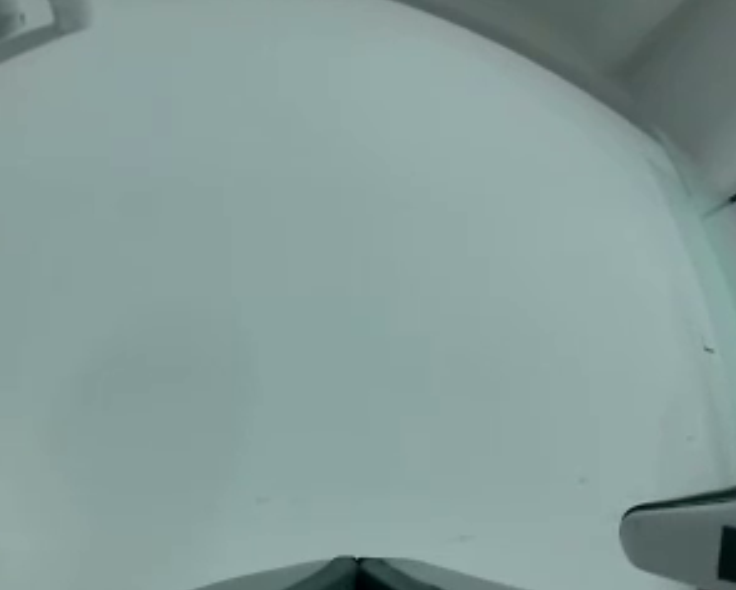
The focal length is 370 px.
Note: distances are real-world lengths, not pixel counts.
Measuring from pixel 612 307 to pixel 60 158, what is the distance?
1152 mm

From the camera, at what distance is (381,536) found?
1.380 feet

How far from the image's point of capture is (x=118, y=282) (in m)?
0.460

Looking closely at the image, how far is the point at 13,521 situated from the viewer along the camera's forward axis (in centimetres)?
27.8

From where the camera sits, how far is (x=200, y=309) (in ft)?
1.583

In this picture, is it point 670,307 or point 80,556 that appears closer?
point 80,556

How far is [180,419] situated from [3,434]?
0.230 m

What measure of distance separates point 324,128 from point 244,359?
0.494 m

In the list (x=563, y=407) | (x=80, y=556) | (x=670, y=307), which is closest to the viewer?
(x=80, y=556)

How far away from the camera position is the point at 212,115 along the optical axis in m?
0.655

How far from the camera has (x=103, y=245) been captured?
47.6 cm

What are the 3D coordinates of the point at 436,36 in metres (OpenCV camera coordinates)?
(0.222, -0.851, 1.147)

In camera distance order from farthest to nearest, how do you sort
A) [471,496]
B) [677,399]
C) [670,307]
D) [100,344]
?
[670,307]
[677,399]
[471,496]
[100,344]

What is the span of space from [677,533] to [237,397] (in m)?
0.452

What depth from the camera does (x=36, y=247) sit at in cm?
43.8

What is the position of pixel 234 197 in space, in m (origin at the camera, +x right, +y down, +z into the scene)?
(-0.209, -0.160, 0.586)

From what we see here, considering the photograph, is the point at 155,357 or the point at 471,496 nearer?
the point at 155,357

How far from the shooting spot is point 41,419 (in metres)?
0.346

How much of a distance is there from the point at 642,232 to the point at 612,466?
0.804m

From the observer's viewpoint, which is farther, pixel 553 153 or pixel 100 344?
pixel 553 153

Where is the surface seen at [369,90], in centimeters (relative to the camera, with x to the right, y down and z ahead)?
(0.5, -47.4, 84.8)

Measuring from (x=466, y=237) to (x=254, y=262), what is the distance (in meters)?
0.401

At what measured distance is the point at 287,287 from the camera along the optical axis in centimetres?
54.3
